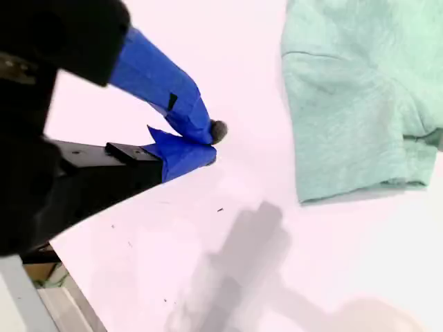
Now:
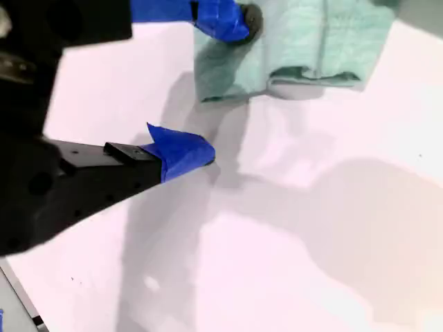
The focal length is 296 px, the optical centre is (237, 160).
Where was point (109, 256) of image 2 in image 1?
[200, 265]
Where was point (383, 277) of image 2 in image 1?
out of view
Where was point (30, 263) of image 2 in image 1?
[112, 286]
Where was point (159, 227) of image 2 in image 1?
[250, 232]
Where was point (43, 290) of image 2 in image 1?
[125, 310]
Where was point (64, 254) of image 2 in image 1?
[152, 270]
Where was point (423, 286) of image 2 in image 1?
out of view
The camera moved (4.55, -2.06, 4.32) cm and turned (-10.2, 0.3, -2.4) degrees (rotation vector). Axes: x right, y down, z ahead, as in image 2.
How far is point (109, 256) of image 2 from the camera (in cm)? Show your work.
In image 1: (200, 265)
Lens distortion: too large to triangulate
Depth by eye ≈ 17.7 cm
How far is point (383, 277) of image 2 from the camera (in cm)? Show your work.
In image 1: out of view, so can't triangulate
Depth by eye ≈ 9.4 cm
